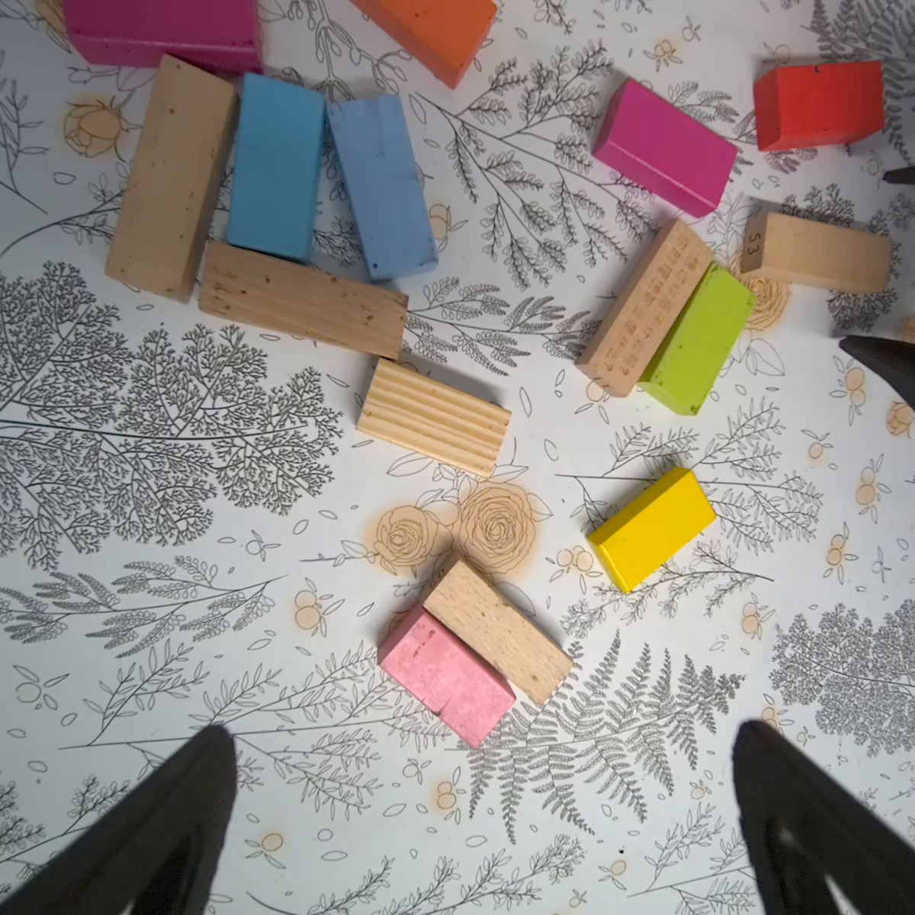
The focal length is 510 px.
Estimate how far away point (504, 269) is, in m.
0.227
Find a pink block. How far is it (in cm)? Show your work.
Pixel: (655, 144)
Endpoints: (605, 112), (724, 188)
Apparent size = √((724 - 605)² + (188 - 112)²) = 141 px
True size ≈ 6.2 cm
Depth = focal length · true size / apparent size = 510 · 6.2 / 141 = 22.4 cm
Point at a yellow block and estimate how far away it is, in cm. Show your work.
Pixel: (640, 538)
Endpoints: (605, 567), (701, 489)
Apparent size = √((701 - 605)² + (567 - 489)²) = 124 px
True size ≈ 5.8 cm
Depth = focal length · true size / apparent size = 510 · 5.8 / 124 = 23.9 cm
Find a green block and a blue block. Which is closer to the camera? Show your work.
Green block: at (680, 376), depth ≈ 23.5 cm
Blue block: at (279, 135), depth ≈ 18.9 cm
Compare the depths: 18.9 < 23.5
Answer: blue block
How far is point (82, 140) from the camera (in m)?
0.188
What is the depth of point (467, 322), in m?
0.226
